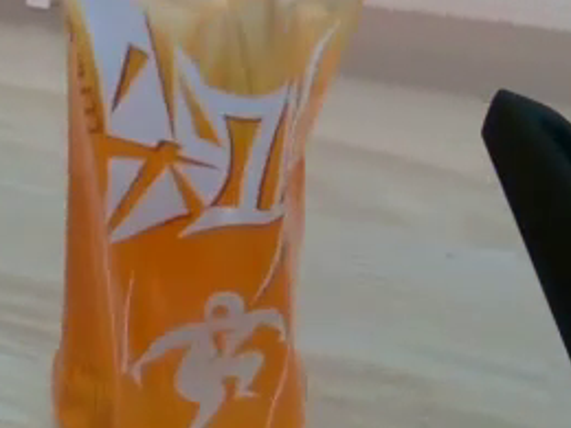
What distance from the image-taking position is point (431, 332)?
0.933 feet

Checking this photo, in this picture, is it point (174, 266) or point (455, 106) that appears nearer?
point (174, 266)

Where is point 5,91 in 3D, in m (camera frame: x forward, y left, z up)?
(0.386, 0.156, 0.068)

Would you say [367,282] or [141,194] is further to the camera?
[367,282]

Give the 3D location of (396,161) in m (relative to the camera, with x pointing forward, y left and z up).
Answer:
(0.375, -0.054, 0.027)

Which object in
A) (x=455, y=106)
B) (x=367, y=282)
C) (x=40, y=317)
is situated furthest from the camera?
(x=455, y=106)

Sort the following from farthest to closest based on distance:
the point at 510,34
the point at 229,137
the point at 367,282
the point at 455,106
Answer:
the point at 510,34 > the point at 455,106 > the point at 367,282 > the point at 229,137

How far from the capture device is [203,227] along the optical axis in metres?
0.135

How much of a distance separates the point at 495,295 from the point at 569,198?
8.13 inches

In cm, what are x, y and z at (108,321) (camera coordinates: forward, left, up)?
(15.2, 3.7, -2.3)

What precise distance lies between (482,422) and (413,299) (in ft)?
0.185

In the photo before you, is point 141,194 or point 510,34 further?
point 510,34

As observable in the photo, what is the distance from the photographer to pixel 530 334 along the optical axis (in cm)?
29.1

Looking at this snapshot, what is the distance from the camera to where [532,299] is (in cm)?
30.7

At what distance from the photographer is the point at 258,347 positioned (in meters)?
0.160

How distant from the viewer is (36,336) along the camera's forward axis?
0.816ft

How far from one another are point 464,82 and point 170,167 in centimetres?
36.3

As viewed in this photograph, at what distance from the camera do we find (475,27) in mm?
538

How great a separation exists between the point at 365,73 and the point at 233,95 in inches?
13.73

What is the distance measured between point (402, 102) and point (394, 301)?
0.170 meters

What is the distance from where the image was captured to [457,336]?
11.20 inches

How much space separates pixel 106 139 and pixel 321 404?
0.150 m

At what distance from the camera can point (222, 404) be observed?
16.5 centimetres
